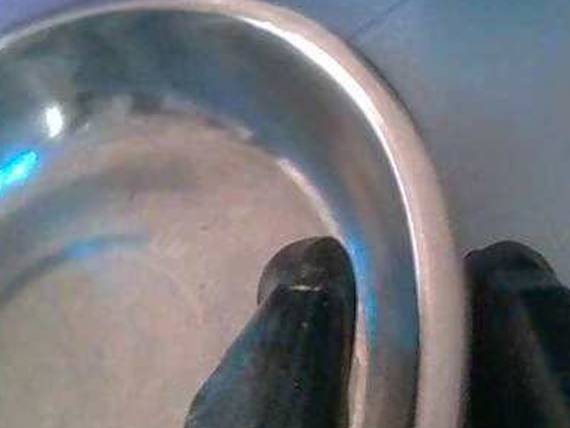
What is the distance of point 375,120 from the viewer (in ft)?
0.331

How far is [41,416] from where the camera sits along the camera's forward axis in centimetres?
13.1

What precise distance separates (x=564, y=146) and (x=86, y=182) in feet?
0.371

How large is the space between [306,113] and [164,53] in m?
0.041

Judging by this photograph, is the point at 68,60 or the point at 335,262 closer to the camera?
the point at 335,262

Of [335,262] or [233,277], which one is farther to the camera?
[233,277]

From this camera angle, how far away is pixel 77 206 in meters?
0.158

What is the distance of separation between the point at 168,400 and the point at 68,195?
65 millimetres

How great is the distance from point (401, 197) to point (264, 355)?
3.5 cm

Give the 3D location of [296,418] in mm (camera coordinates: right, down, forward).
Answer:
(1, 20, 61)

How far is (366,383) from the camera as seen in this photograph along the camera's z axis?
9.9cm

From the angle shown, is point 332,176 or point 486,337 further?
point 332,176

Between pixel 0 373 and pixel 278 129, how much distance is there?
0.272ft

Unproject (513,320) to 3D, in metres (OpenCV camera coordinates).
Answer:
(0.027, 0.013, 0.069)

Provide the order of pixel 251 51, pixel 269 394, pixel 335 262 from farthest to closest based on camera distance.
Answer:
pixel 251 51 > pixel 335 262 > pixel 269 394

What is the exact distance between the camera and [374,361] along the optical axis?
10.1cm

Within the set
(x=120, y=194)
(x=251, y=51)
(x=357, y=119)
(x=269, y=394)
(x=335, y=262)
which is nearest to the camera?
(x=269, y=394)

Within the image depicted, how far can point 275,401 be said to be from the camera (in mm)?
62

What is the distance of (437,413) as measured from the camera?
0.225 ft

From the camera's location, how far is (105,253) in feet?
0.493

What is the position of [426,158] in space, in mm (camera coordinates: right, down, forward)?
(23, -9, 97)

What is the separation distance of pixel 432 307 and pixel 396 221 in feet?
0.076

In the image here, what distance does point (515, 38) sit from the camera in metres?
0.129
